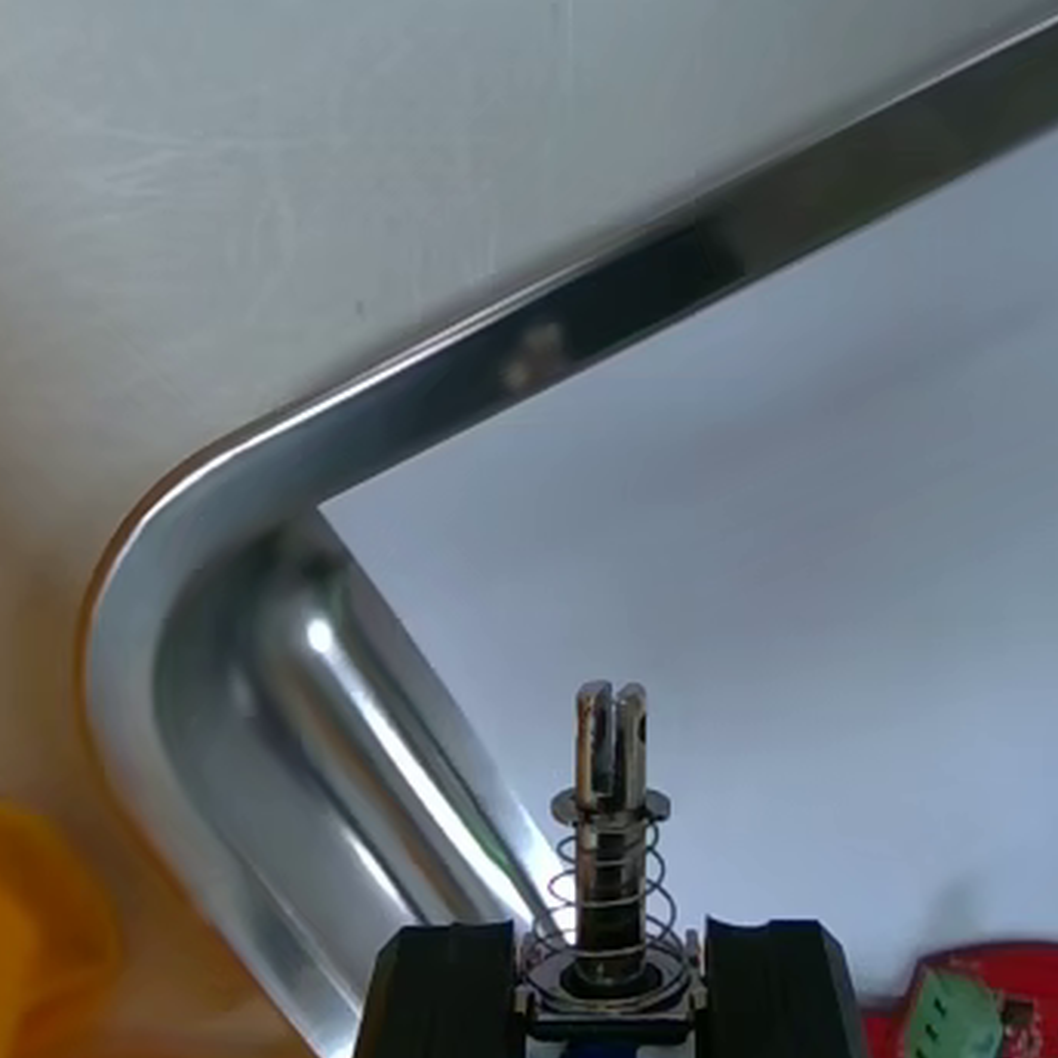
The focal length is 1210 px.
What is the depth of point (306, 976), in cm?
16.9
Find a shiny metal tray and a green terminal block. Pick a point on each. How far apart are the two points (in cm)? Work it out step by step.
Shiny metal tray: at (232, 678), depth: about 16.3 cm
Green terminal block: at (951, 1031), depth: about 20.4 cm
Difference in the image plane: about 13.0 cm
Depth difference = 20.4 - 16.3 = 4.1 cm
Straight-line distance = sqrt(difference in the image plane^2 + depth difference^2) = sqrt(13.0^2 + 4.1^2) = 13.6 cm
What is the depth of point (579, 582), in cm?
18.2
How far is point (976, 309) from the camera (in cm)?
17.6
